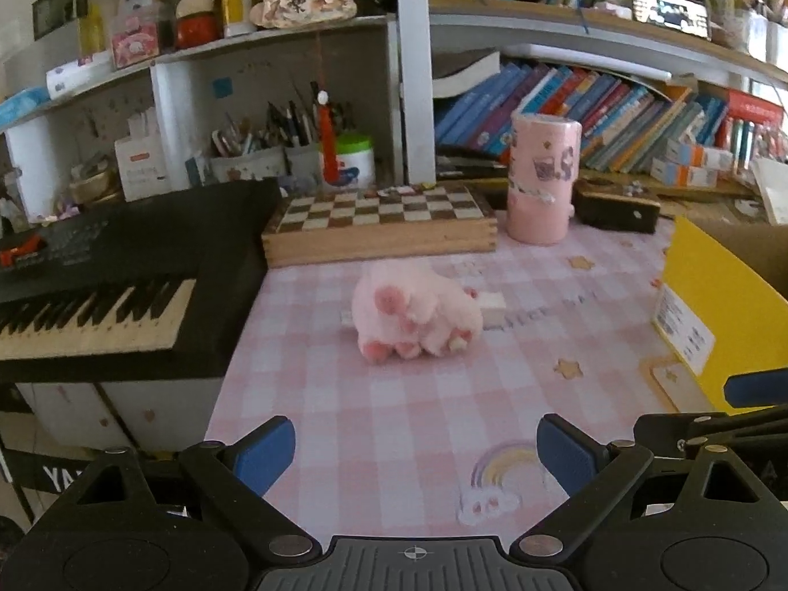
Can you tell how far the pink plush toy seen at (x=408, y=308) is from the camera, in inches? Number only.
12.6
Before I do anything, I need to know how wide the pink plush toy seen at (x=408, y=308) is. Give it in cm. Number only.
10.1
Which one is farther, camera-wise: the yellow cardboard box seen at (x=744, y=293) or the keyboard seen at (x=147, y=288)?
keyboard
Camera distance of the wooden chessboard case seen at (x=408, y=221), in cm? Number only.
49.1
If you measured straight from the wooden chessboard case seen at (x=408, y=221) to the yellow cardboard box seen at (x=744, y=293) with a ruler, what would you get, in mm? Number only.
363
